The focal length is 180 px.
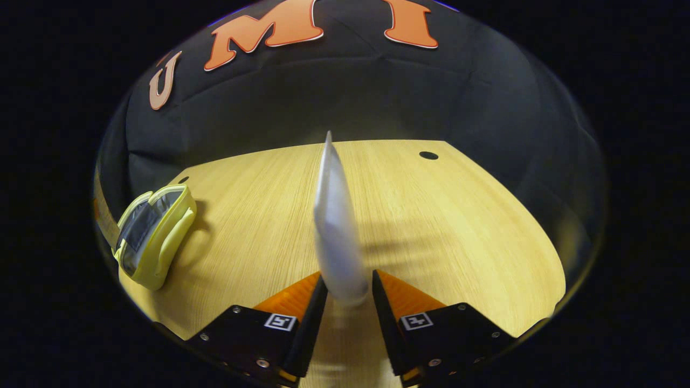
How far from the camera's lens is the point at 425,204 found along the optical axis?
26.4cm

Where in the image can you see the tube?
(334, 226)

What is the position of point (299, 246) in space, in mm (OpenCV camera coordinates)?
(-61, 72, 215)

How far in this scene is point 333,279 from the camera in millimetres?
118

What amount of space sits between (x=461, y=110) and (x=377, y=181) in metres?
0.447

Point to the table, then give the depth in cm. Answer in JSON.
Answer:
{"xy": [463, 215], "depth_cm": 23.4}

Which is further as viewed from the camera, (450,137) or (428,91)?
(450,137)

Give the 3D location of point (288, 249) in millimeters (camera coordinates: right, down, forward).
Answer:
(-77, 77, 211)

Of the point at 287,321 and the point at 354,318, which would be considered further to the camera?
the point at 354,318

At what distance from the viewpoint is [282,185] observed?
33.8cm

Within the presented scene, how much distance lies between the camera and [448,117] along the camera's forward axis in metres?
0.433

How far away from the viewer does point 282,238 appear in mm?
226

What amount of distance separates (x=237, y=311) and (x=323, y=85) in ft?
1.675

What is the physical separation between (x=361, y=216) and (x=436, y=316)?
7.85 inches

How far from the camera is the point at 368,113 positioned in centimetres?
43.7

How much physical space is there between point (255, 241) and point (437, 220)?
275 millimetres

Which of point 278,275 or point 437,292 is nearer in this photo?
point 437,292

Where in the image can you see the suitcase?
(151, 234)

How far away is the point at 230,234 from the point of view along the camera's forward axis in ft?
0.771

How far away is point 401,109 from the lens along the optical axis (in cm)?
42.5
